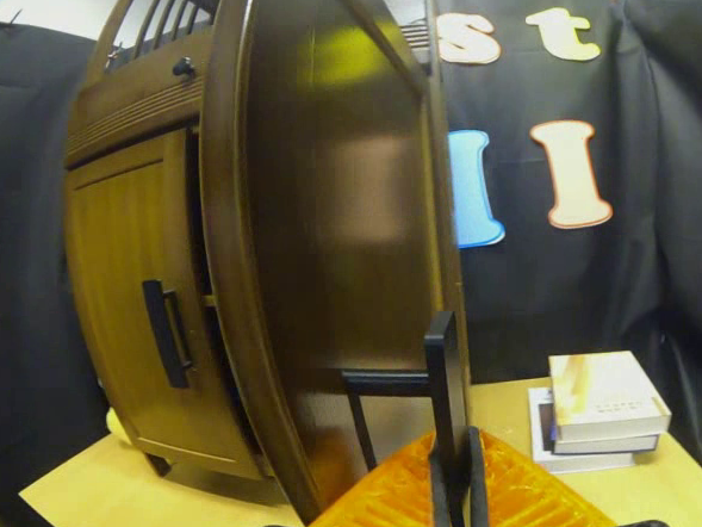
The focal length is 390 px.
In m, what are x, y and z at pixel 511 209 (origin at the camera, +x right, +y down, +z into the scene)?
(0.409, -0.163, 0.915)

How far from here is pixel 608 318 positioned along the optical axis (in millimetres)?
904

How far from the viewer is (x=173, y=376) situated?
42.6 centimetres

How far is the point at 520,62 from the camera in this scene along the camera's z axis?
0.916 meters

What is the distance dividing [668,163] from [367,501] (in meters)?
1.099

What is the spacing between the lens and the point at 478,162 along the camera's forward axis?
0.816 metres

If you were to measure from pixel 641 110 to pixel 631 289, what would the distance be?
61.4 centimetres

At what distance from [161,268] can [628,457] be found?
74.5cm

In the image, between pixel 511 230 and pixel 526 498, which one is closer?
pixel 526 498

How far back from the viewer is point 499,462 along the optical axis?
103 millimetres

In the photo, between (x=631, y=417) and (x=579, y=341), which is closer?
(x=631, y=417)

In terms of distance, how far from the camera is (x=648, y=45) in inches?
28.01

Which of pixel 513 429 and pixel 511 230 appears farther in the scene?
pixel 511 230

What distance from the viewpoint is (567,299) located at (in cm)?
91.9

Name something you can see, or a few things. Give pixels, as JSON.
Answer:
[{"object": "table", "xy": [163, 526]}]

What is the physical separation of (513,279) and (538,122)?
0.504 m

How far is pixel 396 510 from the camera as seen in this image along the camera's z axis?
8.1 cm

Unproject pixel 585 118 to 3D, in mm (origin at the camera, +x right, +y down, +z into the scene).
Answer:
(629, -479, 856)
